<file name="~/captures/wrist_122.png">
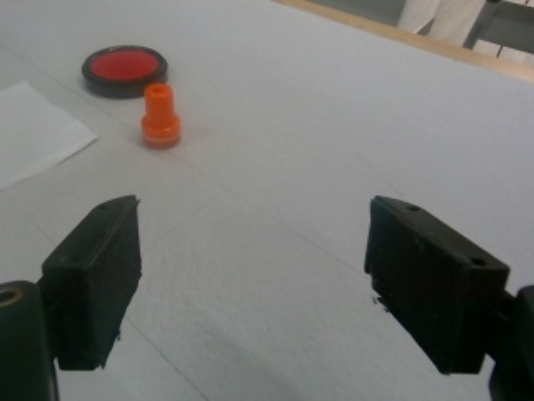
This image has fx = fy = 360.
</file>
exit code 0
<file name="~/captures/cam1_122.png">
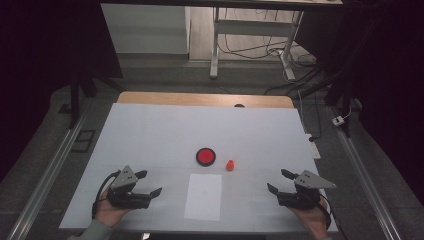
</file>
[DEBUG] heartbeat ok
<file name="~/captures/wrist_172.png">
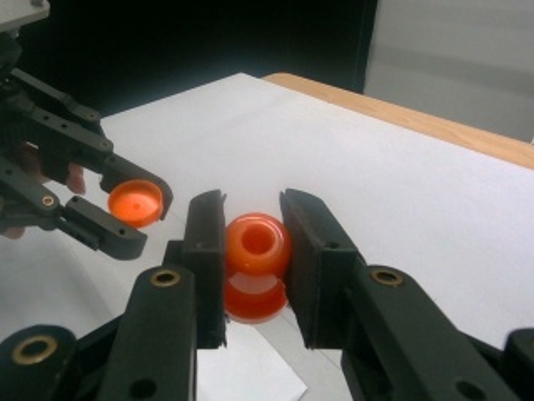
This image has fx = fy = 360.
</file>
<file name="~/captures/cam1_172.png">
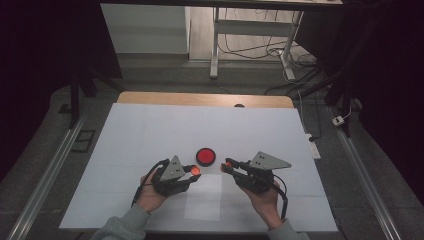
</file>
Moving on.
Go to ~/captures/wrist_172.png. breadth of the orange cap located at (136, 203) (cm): 2.7
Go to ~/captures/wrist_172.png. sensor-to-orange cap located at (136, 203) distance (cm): 18.0
